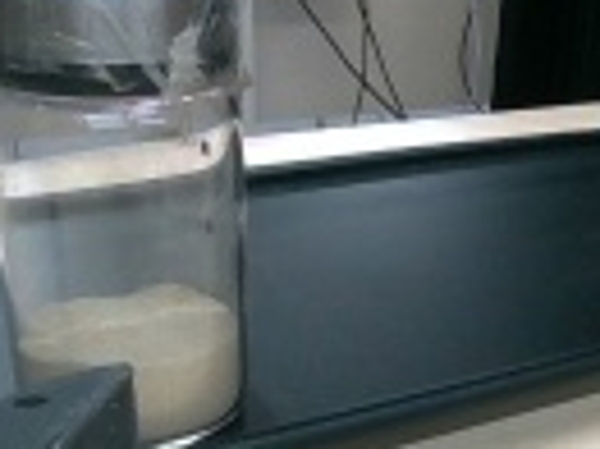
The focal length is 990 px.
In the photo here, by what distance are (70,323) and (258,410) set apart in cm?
5.9

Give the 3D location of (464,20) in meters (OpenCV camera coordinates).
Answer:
(0.319, -0.386, 1.920)

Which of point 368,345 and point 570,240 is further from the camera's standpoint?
point 570,240

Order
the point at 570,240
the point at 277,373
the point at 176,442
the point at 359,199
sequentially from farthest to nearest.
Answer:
the point at 359,199 → the point at 570,240 → the point at 277,373 → the point at 176,442

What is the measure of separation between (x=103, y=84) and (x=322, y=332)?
4.82 inches

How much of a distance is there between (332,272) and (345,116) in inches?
60.77

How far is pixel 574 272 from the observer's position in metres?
0.35

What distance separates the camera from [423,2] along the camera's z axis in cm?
187.0

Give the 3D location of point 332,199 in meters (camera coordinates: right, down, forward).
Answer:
(0.014, -0.010, 0.420)

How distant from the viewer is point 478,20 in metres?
1.90

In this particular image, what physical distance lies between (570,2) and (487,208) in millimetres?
1230

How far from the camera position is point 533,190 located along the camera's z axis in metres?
0.44

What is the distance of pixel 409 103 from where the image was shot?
6.343 feet

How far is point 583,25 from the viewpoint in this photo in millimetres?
1517

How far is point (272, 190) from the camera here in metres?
0.43

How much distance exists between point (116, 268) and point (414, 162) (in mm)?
259

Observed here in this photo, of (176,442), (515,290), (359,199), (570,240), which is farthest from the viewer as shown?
(359,199)

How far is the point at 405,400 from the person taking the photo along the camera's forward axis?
0.841 feet

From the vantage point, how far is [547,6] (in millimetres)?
1548

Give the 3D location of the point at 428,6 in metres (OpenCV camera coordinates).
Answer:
(0.243, -0.401, 1.882)

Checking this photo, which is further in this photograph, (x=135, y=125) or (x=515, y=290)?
(x=515, y=290)

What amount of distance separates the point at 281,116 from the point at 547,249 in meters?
1.48
